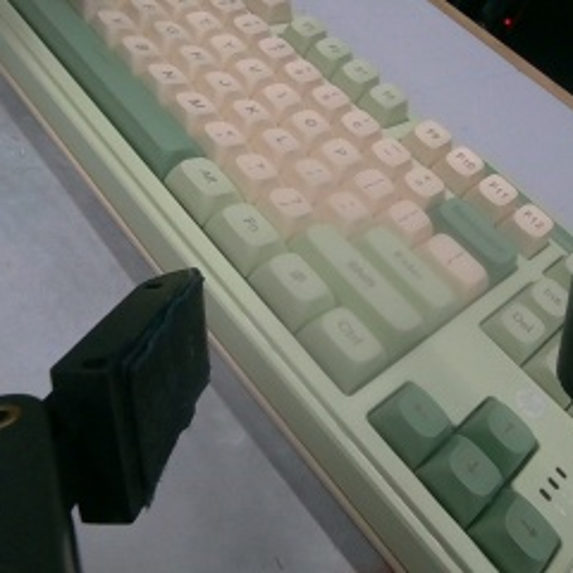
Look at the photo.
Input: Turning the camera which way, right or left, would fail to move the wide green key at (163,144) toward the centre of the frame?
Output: right
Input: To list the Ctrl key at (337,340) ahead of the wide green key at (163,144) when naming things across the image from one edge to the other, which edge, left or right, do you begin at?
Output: right
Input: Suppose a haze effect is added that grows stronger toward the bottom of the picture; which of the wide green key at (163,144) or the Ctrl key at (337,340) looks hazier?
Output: the Ctrl key
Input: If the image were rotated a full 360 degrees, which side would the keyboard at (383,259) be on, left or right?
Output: right
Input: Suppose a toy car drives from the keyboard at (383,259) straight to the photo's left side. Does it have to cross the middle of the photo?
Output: yes
